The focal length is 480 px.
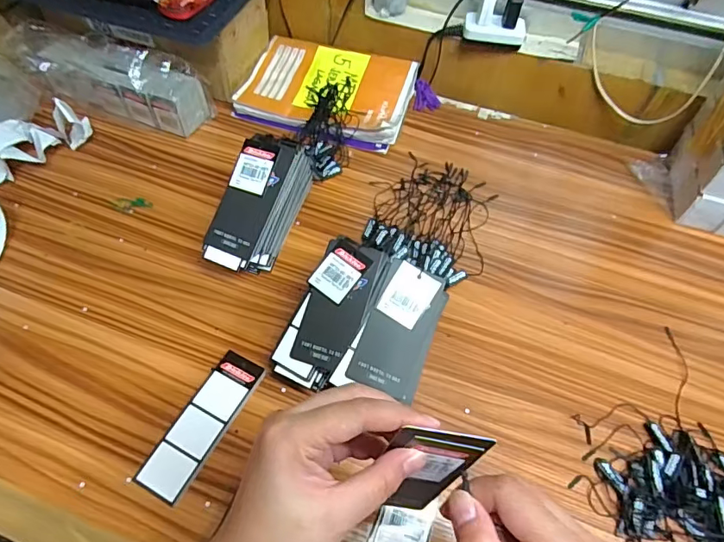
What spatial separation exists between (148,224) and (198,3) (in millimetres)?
247

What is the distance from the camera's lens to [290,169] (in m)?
0.448

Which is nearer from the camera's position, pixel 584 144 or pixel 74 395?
pixel 74 395

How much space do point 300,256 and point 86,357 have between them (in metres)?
0.214

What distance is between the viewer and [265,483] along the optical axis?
0.739ft

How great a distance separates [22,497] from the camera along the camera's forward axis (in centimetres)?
35.4

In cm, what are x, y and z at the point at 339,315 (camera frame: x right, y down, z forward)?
(-1.9, 3.7, 40.7)

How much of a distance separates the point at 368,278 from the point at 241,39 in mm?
362

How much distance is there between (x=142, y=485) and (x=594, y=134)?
2.072ft

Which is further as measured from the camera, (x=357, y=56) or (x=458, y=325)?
(x=357, y=56)

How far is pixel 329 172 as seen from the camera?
0.547 meters

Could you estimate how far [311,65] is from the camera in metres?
0.634

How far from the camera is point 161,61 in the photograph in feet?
1.727

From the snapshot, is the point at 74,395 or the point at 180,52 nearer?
the point at 74,395

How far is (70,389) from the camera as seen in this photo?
1.320 feet

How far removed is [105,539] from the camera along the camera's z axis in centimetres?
34.3

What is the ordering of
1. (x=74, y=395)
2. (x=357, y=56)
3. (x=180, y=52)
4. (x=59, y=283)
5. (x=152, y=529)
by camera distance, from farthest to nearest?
1. (x=357, y=56)
2. (x=180, y=52)
3. (x=59, y=283)
4. (x=74, y=395)
5. (x=152, y=529)

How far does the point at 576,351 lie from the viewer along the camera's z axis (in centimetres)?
44.9

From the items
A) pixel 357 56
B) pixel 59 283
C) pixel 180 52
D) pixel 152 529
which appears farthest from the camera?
pixel 357 56

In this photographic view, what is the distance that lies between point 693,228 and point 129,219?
0.605 m

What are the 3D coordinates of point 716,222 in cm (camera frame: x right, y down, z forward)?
(37.3, -5.1, 52.0)

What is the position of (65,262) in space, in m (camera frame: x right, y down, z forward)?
(-0.292, -0.009, 0.468)

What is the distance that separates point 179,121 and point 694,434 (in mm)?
587
